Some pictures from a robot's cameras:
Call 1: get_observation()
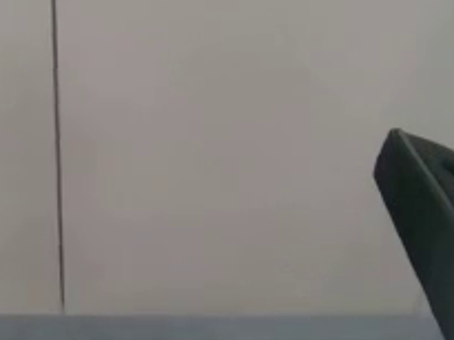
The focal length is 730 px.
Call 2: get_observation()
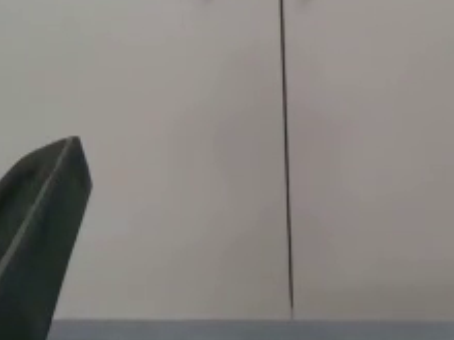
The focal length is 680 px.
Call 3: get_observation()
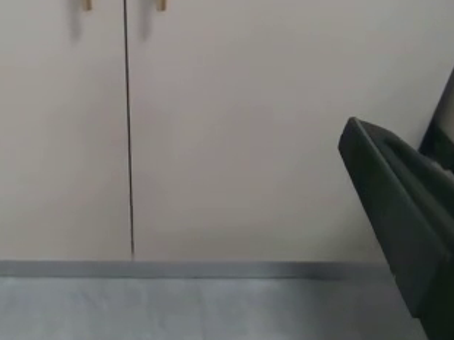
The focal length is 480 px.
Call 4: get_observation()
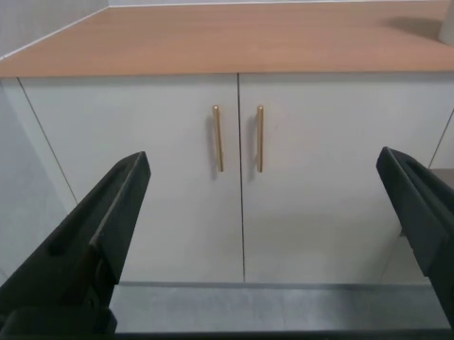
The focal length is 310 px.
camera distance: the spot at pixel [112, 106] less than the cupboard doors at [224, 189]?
yes
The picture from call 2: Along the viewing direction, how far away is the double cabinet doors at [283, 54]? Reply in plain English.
Close to 22.9 in.
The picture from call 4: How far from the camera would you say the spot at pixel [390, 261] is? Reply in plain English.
Around 32.2 in.
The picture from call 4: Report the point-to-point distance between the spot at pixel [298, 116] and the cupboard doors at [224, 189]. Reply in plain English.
Around 9.1 in.
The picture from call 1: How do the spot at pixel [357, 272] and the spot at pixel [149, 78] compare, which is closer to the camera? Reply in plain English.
The spot at pixel [149, 78] is closer.
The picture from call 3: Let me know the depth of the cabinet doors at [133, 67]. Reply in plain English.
22.3 in from the camera.
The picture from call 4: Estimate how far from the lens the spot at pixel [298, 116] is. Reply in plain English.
That's 22.5 in.
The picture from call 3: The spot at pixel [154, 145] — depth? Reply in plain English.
Estimated at 25.2 in.
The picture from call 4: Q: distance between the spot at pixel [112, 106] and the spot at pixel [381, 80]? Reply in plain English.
Roughly 19.1 in.
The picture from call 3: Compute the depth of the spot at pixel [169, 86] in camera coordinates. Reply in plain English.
The camera is 23.2 in from the spot at pixel [169, 86].
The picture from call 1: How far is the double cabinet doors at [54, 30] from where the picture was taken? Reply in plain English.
About 23.5 in from the camera.
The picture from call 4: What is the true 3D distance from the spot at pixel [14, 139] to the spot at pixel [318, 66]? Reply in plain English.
Close to 22.9 in.
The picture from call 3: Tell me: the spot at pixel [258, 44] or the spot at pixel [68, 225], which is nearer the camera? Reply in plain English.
The spot at pixel [258, 44] sits closer.
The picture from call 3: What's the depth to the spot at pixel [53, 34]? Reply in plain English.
20.5 in or so.
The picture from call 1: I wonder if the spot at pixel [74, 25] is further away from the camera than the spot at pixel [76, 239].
no
